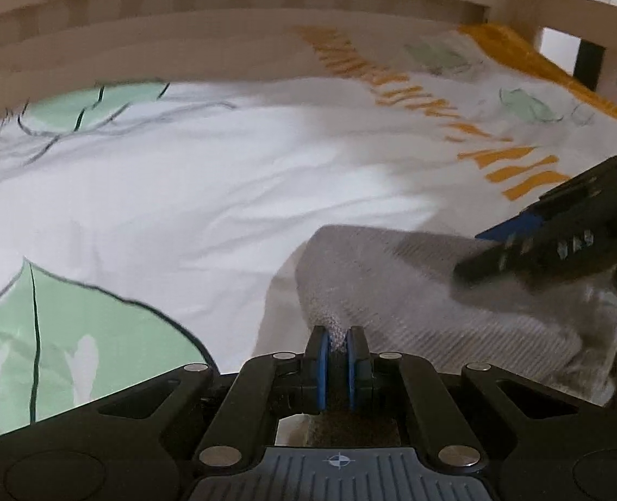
Say the depth of the grey knitted garment near <429, 306>. Use mm. Roughly is fine. Leave out the unit.
Answer:
192
I want the depth gap: how far behind the white cover near <191, 185> is pixel <69, 27>? Use mm. Roughly is fine. Leave out the unit.
Answer:
341
How far away does pixel <98, 272> sit from the point where this was shot? Use mm. Roughly is fine. Leave out the unit.
Answer:
236
Depth check: which is nearer the camera, pixel <351, 270> or pixel <317, 224>?
Answer:
pixel <351, 270>
How far does the camera sit from pixel <461, 264>? Use mm. Roughly is fine. Leave out the unit.
Answer:
209
Pixel <342, 220> nearer to the lens than pixel <492, 78>? (yes/no)
Answer:
yes
